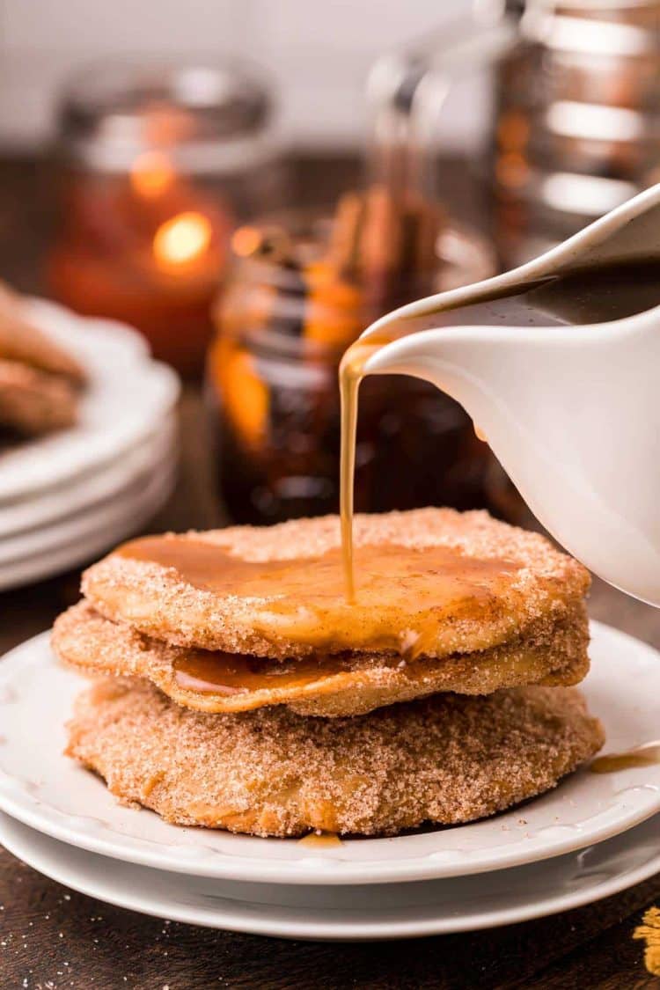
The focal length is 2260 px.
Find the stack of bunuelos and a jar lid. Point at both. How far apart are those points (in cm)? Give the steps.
Stack of bunuelos: at (333, 675), depth ≈ 47.8 cm
Jar lid: at (167, 113), depth ≈ 101.4 cm
Offset in the image plane ≈ 22.2 cm
Depth offset = 101.4 − 47.8 = 53.6 cm
Straight-line distance = √(offset in the image plane² + depth offset²) = √(22.2² + 53.6²) = 58.0 cm
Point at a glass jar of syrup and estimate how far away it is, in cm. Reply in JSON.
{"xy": [302, 359], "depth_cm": 74.4}
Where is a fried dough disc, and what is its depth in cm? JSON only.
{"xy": [332, 759], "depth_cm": 49.2}
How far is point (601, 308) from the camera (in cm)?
48.8
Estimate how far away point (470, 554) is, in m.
0.525
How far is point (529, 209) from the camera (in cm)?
96.7
